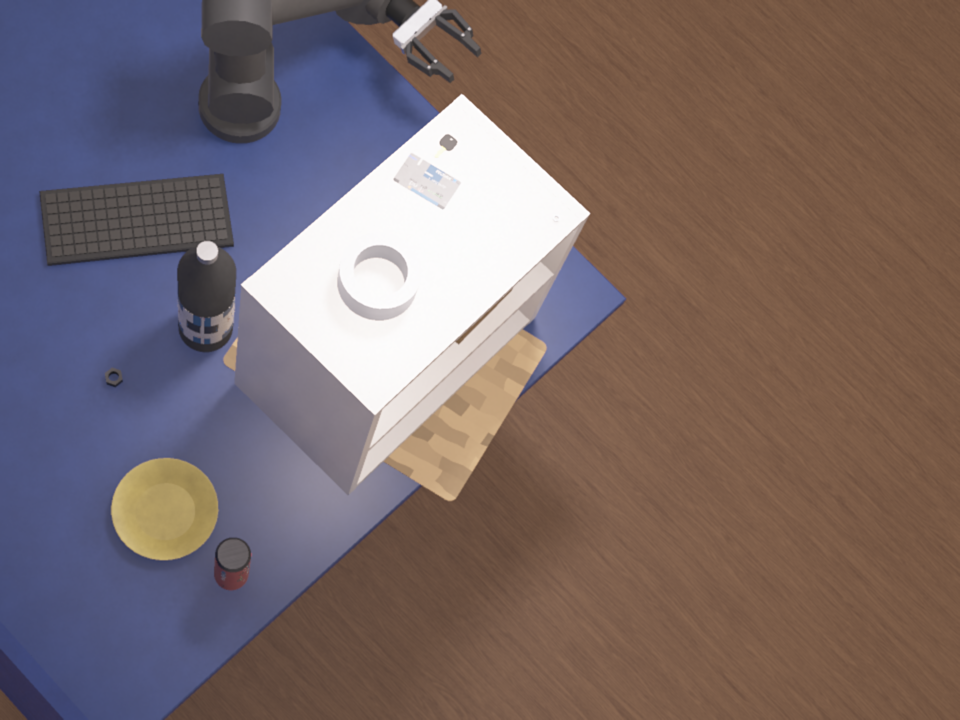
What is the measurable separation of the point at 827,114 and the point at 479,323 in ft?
5.62

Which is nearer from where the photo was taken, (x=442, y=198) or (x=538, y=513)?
(x=442, y=198)

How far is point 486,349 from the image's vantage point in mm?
2760

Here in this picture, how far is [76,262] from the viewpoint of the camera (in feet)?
8.89

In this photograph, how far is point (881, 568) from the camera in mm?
3592

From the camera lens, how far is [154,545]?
2570mm

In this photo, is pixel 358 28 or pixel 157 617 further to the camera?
pixel 358 28

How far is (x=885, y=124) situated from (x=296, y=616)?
71.66 inches

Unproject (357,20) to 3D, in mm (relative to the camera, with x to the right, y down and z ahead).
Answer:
(-207, -573, 2823)

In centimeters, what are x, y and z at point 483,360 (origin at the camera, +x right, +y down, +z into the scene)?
(0.6, 0.1, 275.3)

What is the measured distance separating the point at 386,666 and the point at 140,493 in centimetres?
92.0

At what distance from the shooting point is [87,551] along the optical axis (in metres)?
2.56

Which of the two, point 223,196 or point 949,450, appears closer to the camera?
point 223,196

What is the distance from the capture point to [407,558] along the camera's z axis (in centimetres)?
343.2

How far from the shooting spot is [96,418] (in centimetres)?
263.3

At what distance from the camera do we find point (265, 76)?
272.7 centimetres

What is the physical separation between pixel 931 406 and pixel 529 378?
134.3 centimetres
